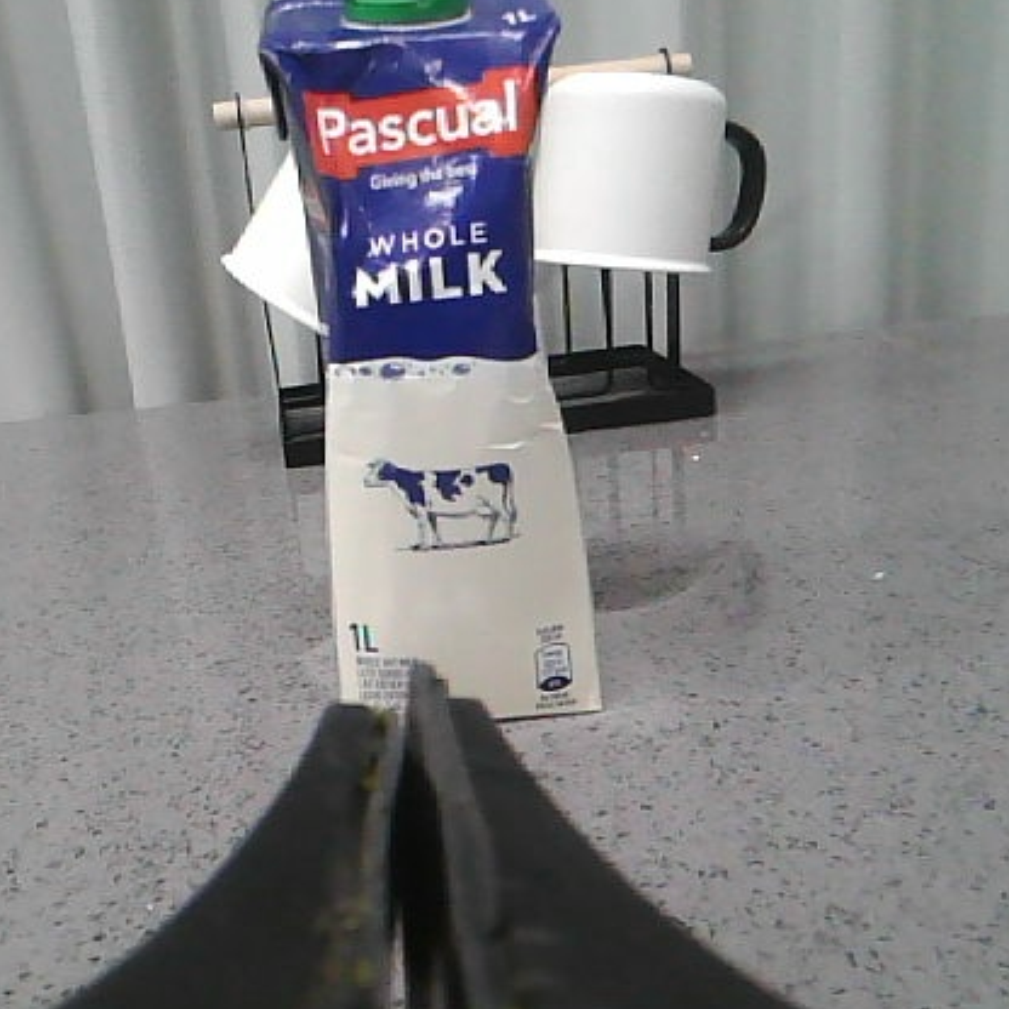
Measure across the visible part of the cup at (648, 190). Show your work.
Real size ≈ 8.5 cm
Endpoints: (642, 270), (657, 77)
Size in pixels = sqrt((657 - 642)^2 + (270 - 77)^2) = 194 px
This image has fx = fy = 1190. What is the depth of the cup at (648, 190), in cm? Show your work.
Depth = focal length * real size / size in pixels = 1190 * 8.5 / 194 = 52.1 cm
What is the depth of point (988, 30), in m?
0.740
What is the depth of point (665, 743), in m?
0.324
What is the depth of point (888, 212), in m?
0.773
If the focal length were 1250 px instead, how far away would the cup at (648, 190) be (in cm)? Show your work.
Depth = focal length * real size / size in pixels = 1250 * 8.5 / 194 = 54.8 cm
